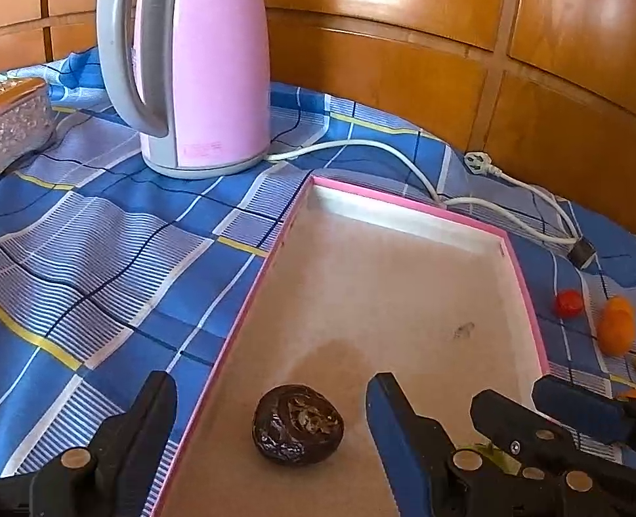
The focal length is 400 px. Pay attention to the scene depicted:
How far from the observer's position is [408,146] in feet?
1.634

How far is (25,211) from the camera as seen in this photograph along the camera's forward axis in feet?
1.042

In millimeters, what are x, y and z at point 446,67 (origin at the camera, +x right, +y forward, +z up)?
(173, 467, 247)

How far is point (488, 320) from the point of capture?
0.284 meters

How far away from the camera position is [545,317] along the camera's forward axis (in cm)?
30.7

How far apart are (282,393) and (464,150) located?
18.06 inches

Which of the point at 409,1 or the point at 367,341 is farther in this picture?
the point at 409,1

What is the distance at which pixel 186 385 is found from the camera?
0.205m

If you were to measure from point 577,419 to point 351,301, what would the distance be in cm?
16.7

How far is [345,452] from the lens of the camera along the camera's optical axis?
0.613ft

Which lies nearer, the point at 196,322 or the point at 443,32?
the point at 196,322

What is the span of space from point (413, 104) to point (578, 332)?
0.353 meters

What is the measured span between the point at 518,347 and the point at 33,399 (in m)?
0.311

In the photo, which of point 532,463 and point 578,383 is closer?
point 532,463

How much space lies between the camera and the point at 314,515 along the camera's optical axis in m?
0.158

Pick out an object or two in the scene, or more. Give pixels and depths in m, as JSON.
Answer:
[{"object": "dark wrinkled fruit", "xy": [298, 433], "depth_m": 0.168}, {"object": "pink-rimmed tray", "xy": [266, 278], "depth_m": 0.248}, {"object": "pink kettle", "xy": [195, 58], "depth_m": 0.311}]

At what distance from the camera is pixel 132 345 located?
21.8 centimetres

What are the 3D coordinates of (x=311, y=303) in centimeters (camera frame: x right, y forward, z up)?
(-0.4, 26.7, -3.0)
